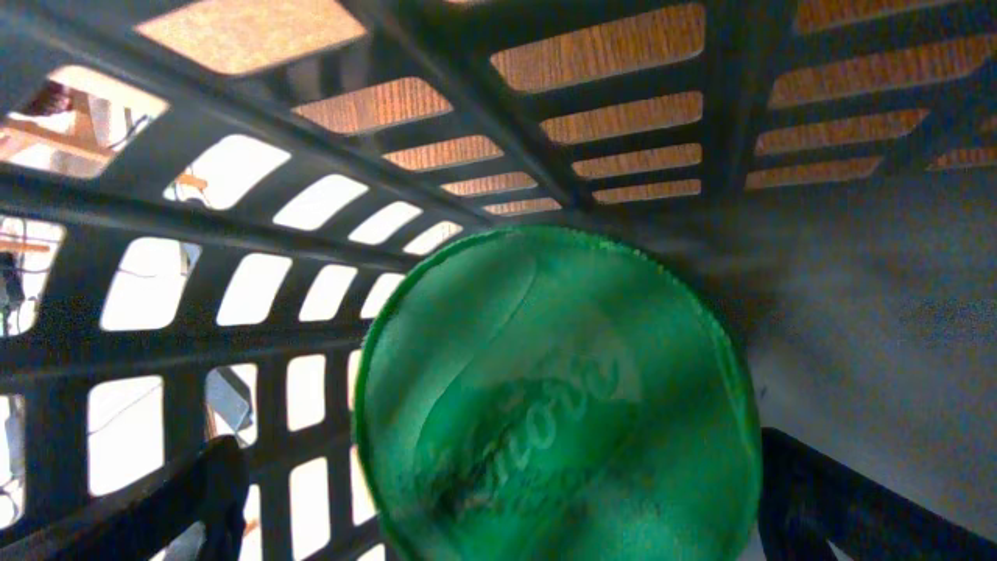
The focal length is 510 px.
The horizontal and vertical correction to target the round green tub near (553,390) is one centimetre right and two centimetres up.
For alignment with the grey slatted basket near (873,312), the direction of travel is right.
From the lens, the grey slatted basket is about thirteen centimetres away.
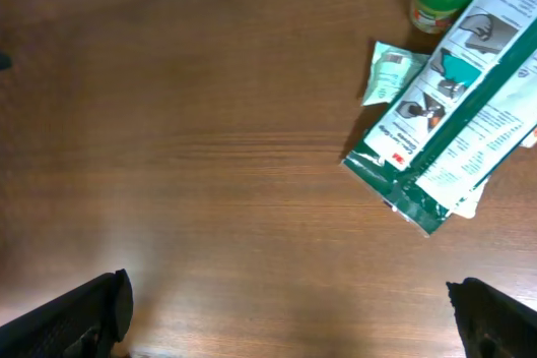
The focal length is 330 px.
The horizontal and vertical correction to target the small pale green sachet is thirteen centimetres right and one centimetre up.
For alignment with the green-and-white printed plastic packet, the direction of travel is right.
From the lens, the small pale green sachet is about forty-one centimetres away.
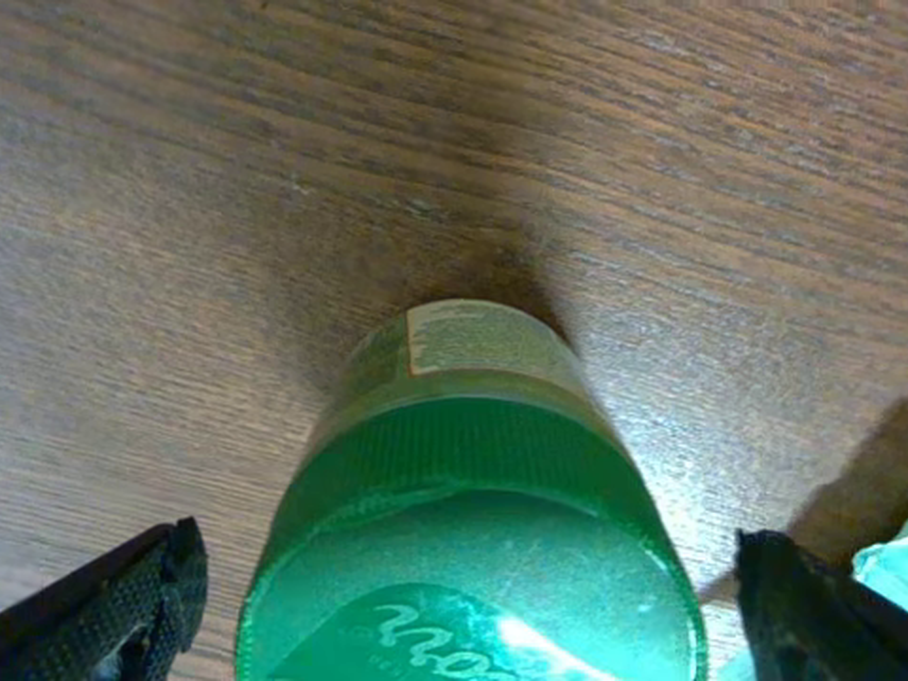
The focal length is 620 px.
The horizontal and vertical correction to target the green-lidded jar near (468,540) is zero centimetres right and two centimetres up.
From the lens, the green-lidded jar near (468,540) is about seven centimetres away.
